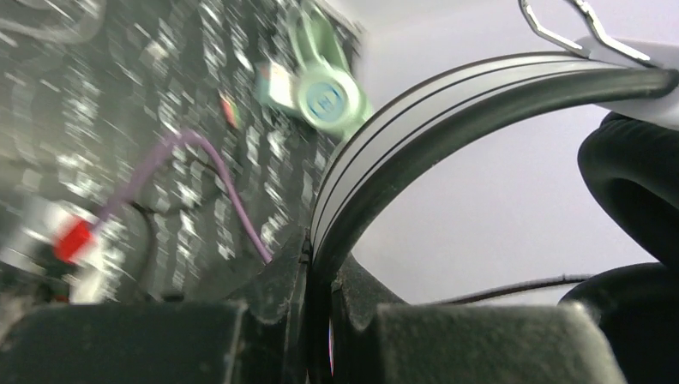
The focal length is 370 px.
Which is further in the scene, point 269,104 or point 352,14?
point 352,14

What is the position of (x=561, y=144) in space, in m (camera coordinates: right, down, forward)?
(0.388, -0.083, 0.659)

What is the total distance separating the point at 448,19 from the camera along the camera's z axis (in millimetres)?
783

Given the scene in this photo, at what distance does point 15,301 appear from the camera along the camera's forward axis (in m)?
0.324

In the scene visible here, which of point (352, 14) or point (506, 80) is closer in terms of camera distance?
point (506, 80)

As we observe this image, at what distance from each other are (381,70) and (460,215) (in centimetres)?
37.4

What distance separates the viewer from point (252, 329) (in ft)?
0.127

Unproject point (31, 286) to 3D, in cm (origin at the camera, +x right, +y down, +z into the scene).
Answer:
(-19.1, 5.9, 21.9)

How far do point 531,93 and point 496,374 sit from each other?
0.248ft

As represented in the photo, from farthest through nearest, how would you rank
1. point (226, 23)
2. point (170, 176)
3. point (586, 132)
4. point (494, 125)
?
point (586, 132) > point (226, 23) > point (170, 176) > point (494, 125)

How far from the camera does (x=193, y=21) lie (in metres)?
0.482

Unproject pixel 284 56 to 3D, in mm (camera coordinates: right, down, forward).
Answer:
(-96, -234, 636)

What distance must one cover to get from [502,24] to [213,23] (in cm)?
54.4

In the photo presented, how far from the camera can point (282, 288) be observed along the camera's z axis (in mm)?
87

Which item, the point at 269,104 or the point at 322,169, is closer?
the point at 269,104

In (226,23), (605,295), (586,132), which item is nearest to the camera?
(605,295)

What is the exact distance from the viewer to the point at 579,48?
0.110 meters

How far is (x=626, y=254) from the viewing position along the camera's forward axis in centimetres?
60.2

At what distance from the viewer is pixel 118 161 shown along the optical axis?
0.402 meters

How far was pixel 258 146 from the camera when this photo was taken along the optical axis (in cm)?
58.6

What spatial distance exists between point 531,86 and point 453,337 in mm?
77

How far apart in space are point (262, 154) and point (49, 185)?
11.78 inches

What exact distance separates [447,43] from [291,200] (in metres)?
0.467
